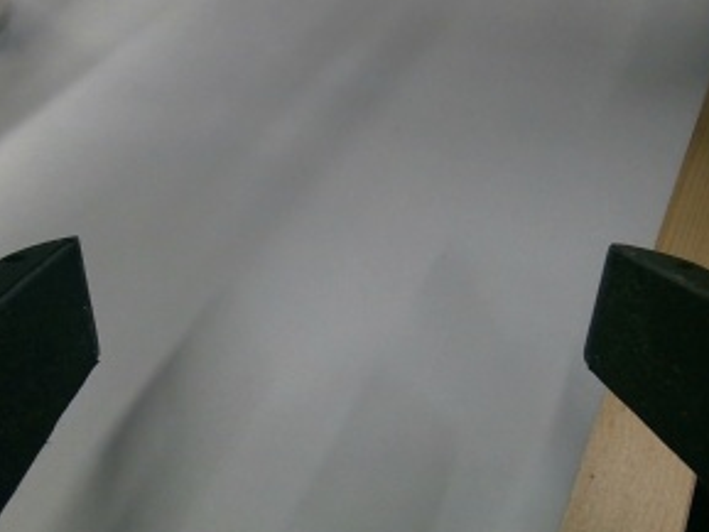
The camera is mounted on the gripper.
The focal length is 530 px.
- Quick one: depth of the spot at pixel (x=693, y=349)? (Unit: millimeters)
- about 78 millimeters
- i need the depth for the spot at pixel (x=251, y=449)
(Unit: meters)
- about 0.115 meters
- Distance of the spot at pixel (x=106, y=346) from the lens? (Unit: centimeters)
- about 12.1 centimeters
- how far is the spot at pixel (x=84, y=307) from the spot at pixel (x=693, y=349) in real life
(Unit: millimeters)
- about 91 millimeters
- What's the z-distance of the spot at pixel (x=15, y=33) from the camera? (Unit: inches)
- about 6.8 inches
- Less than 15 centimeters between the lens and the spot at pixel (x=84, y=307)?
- yes
